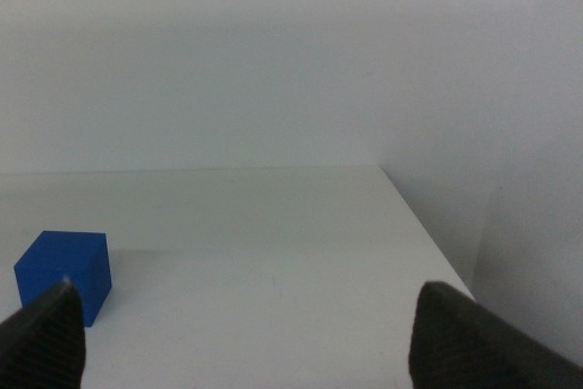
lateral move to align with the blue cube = Left 5 inches.
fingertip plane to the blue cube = 10 inches.
